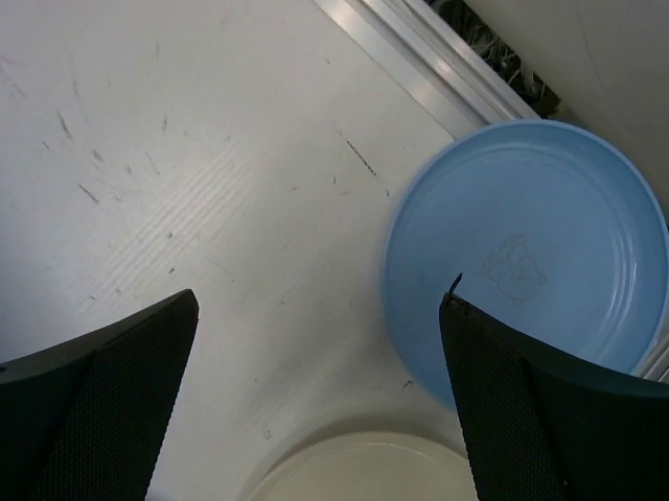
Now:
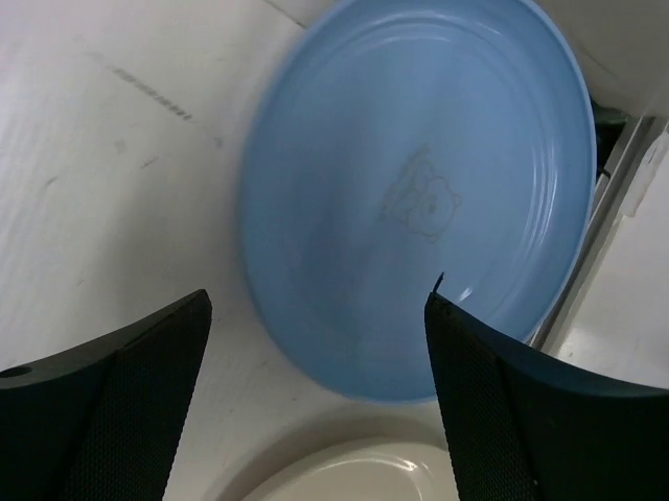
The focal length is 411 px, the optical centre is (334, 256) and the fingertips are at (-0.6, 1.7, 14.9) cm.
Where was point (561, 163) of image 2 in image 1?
[641, 262]
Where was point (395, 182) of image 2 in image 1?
[496, 251]
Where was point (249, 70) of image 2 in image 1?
[416, 156]
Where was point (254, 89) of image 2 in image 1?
[415, 168]
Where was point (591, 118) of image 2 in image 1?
[665, 233]
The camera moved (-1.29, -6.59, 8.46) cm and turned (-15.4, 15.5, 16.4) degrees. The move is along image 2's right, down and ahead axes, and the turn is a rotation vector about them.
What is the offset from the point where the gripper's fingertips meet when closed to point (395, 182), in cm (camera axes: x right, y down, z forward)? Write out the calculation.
In image 1: (496, 251)
Lens distortion: small
Corrected for the turn = (496, 251) rotated by (15.4, -15.5, -16.4) degrees = (360, 112)
Disparity in y = 112 - 182 = -70 px
Pixels from centre = 112 - 256 = -144 px
Depth = (focal length × move down - pixels from centre × move ahead) / disparity = (411 × (-6.59) - (-144) × 8.46) / (-70) = (-2708.49 - (-1218.24)) / (-70) = -1490.25 / (-70) = 21.3 cm
Right of the camera = (x - centre x) × depth / focal length = (395 - 334) × 21.3 / 411 = 3.2 cm
Down from the camera = (y - centre y) × depth / focal length = (182 - 256) × 21.3 / 411 = -3.8 cm
Offset = (right, down, depth) - fingertips = (3.2, -3.8, 21.3) - (-0.6, 1.7, 14.9) = (3.8, -5.5, 6.4) cm
If I closed now, would that point be between the fingertips? no
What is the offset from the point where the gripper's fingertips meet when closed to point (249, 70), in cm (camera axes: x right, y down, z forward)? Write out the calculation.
In image 1: (416, 156)
Lens distortion: small
Corrected for the turn = (416, 156) rotated by (15.4, -15.5, -16.4) degrees = (255, 24)
Disparity in y = 24 - 70 = -46 px
Pixels from centre = 24 - 256 = -232 px
Depth = (focal length × move down - pixels from centre × move ahead) / disparity = (411 × (-6.59) - (-232) × 8.46) / (-46) = (-2708.49 - (-1962.72)) / (-46) = -745.77 / (-46) = 16.2 cm
Right of the camera = (x - centre x) × depth / focal length = (249 - 334) × 16.2 / 411 = -3.4 cm
Down from the camera = (y - centre y) × depth / focal length = (70 - 256) × 16.2 / 411 = -7.3 cm
Offset = (right, down, depth) - fingertips = (-3.4, -7.3, 16.2) - (-0.6, 1.7, 14.9) = (-2.8, -9.0, 1.3) cm
If I closed now, would that point be between the fingertips? no
